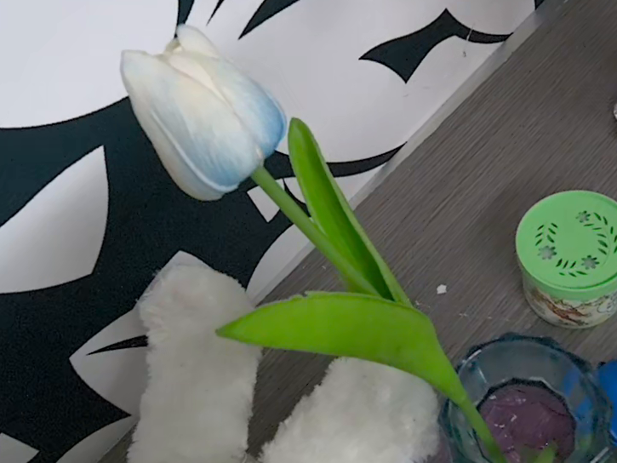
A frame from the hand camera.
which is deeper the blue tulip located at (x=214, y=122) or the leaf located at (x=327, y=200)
The leaf.
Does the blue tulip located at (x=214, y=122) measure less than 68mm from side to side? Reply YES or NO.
YES.
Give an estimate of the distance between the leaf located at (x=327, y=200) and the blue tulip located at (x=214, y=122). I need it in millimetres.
~69mm.
